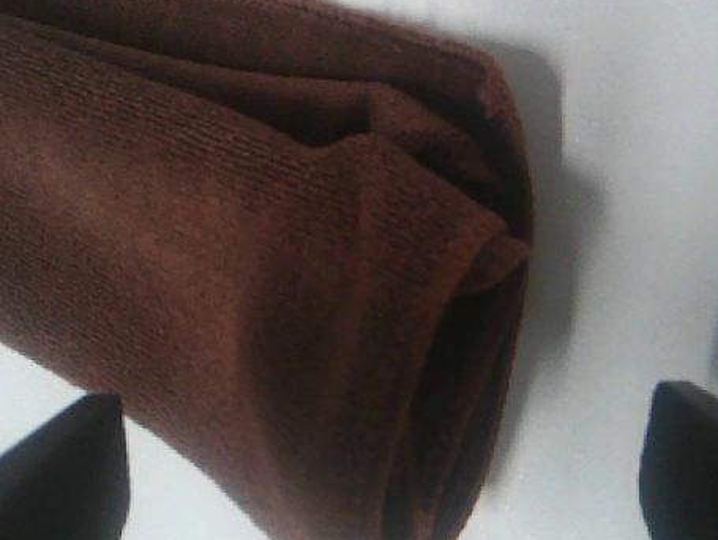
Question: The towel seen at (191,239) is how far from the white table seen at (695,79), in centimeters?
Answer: 9.6 cm

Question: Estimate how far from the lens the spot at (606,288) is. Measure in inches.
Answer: 5.7 in

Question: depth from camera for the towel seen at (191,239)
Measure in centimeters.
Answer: 15.5 cm

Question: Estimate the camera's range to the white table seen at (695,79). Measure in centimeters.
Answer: 13.1 cm

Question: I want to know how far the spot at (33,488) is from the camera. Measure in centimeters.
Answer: 9.2 cm

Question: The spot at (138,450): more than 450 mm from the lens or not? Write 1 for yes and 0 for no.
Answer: 0

